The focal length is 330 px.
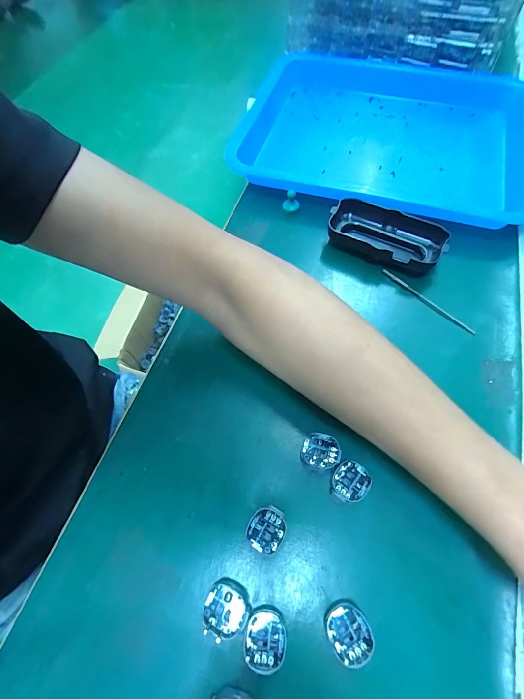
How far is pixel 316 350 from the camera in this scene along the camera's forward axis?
19.1 centimetres

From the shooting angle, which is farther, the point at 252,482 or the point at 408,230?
the point at 408,230

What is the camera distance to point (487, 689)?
18.4cm

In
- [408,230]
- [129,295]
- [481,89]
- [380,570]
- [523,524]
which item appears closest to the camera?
[523,524]

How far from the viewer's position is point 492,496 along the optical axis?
16.6 centimetres

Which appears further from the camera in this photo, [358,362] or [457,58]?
[457,58]

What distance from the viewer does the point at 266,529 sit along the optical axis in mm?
218

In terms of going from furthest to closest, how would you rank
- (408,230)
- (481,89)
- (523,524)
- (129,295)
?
(129,295) → (481,89) → (408,230) → (523,524)

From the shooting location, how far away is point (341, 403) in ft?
0.639

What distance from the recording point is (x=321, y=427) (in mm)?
247

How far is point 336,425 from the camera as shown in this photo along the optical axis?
0.820ft

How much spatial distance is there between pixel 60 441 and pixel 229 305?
262 millimetres

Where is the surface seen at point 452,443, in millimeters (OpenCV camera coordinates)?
(103, 50, 175)

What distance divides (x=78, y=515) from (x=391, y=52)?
2.160 ft

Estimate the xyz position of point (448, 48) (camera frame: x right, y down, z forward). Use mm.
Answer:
(249, -402, 434)

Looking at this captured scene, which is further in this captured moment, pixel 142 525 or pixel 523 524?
pixel 142 525

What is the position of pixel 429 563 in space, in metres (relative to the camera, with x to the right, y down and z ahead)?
(0.110, 0.140, 0.213)

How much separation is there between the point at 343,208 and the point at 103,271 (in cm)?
24.6

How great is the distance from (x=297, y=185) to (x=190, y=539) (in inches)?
13.32

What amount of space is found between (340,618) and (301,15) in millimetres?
721

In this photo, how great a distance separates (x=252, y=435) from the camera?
254mm

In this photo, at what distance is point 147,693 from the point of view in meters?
0.192

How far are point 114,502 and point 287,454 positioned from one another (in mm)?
130
